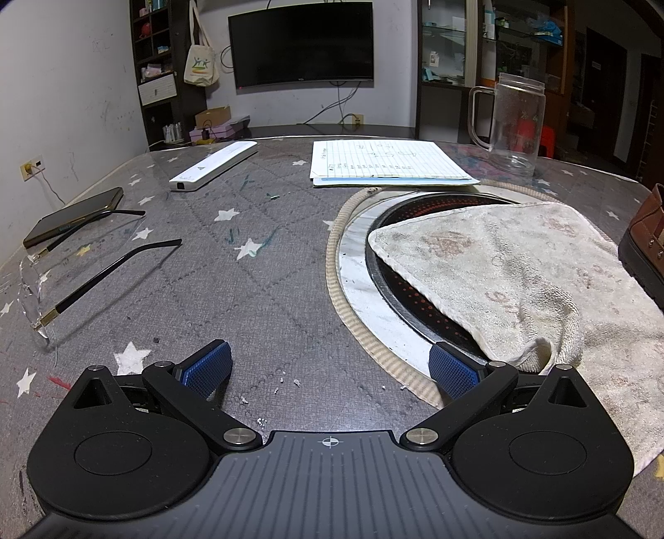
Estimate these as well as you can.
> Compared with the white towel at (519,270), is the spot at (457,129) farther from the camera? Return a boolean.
true
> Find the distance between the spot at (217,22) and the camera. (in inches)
~63.7 in
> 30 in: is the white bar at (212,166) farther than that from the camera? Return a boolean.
false
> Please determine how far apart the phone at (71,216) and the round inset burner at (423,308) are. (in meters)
~0.445 m
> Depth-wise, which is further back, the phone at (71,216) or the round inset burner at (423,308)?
the phone
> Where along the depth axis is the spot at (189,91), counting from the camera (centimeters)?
~183.6 cm
